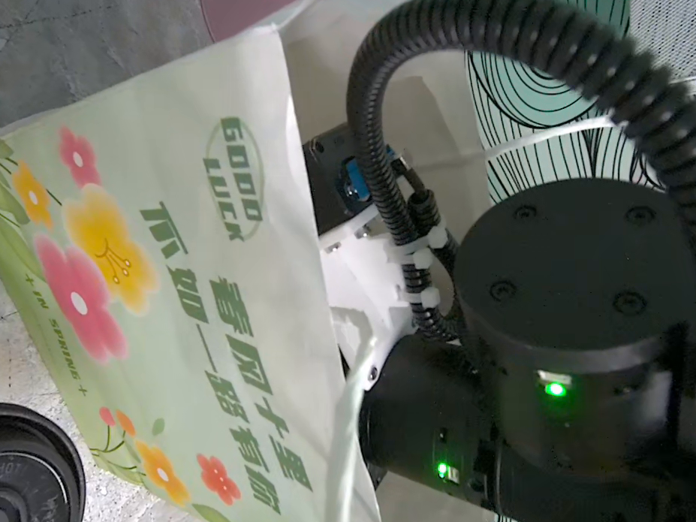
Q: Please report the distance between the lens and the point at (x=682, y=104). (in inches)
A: 3
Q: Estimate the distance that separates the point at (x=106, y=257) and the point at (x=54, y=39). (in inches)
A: 9
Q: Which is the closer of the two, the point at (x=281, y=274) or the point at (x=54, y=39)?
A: point at (x=281, y=274)
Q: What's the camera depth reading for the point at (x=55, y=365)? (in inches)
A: 11
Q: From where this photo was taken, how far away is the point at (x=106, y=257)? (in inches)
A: 7
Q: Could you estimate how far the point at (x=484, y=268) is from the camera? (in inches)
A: 5
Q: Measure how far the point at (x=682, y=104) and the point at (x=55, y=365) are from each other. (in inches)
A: 12
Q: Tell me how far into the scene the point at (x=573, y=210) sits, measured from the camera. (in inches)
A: 6
